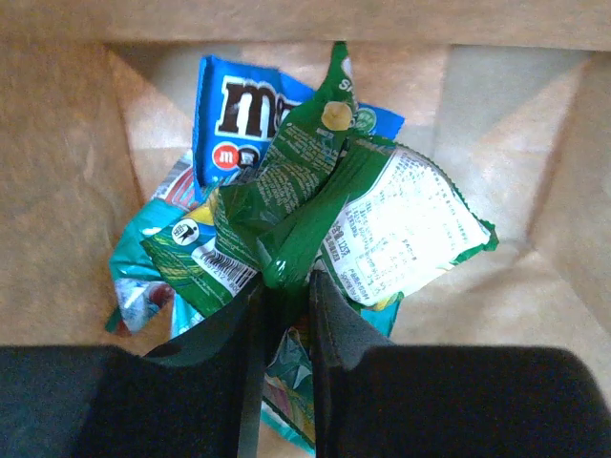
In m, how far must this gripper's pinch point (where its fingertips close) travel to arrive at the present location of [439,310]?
0.14

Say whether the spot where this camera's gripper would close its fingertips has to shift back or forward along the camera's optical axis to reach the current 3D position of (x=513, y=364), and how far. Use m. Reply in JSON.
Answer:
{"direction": "back", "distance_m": 0.116}

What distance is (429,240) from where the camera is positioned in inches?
5.81

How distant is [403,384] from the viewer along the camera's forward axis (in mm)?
31

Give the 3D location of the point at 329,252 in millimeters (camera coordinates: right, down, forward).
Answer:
(8, 7, 141)

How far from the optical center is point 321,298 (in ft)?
0.36

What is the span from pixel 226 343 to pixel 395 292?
0.295 feet

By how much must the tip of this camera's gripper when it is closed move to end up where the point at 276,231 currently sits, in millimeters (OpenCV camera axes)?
(-4, -19, -21)

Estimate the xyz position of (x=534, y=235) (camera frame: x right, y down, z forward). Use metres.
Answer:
(0.153, 0.001, 0.253)

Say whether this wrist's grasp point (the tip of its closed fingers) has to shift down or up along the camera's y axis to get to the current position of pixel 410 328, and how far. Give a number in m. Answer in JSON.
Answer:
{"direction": "down", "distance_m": 0.042}

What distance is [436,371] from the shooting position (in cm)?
3.2

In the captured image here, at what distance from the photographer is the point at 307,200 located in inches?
5.46

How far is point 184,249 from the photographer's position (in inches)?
6.16

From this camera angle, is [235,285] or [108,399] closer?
[108,399]

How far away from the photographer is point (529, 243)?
0.25m

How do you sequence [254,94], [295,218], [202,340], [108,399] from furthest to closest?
1. [254,94]
2. [295,218]
3. [202,340]
4. [108,399]

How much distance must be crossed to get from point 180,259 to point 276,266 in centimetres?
5.3

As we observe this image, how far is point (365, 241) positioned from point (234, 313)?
64mm

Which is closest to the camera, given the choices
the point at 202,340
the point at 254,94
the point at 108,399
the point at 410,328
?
the point at 108,399

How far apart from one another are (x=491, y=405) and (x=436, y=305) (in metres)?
0.23

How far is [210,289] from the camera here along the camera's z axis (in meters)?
0.15

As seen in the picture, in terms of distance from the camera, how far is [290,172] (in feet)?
0.46

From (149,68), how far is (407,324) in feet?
0.70

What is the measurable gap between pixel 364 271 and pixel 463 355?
0.11m

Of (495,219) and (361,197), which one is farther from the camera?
(495,219)

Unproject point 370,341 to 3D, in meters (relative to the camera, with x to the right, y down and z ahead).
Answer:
(0.013, 0.022, 0.077)
